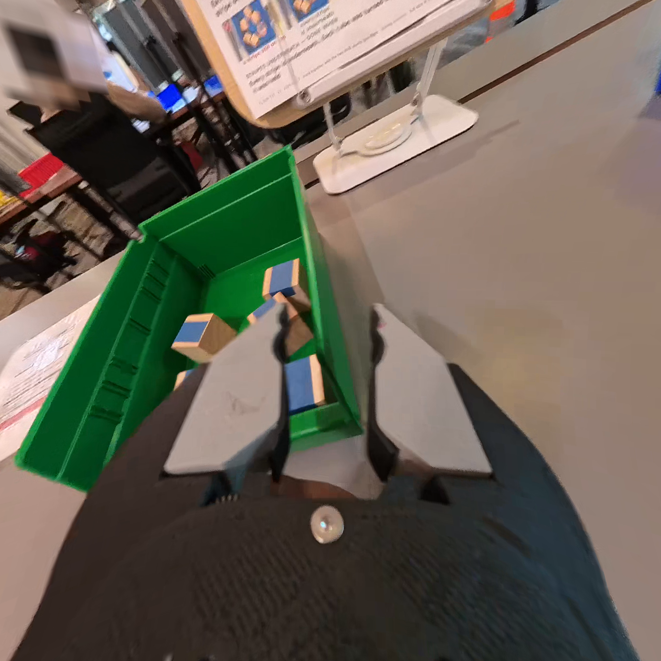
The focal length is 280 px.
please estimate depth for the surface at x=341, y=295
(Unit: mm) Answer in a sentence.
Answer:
The distance from the camera to the surface at x=341, y=295 is 290 mm.
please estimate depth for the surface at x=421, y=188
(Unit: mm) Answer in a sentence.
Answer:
The distance from the camera to the surface at x=421, y=188 is 340 mm.
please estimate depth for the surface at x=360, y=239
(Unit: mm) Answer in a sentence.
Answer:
The distance from the camera to the surface at x=360, y=239 is 329 mm.
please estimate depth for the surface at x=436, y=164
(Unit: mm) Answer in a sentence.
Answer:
The distance from the camera to the surface at x=436, y=164 is 356 mm.
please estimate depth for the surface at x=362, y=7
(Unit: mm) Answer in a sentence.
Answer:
The distance from the camera to the surface at x=362, y=7 is 266 mm.
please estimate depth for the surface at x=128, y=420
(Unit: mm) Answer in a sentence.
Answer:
The distance from the camera to the surface at x=128, y=420 is 231 mm.
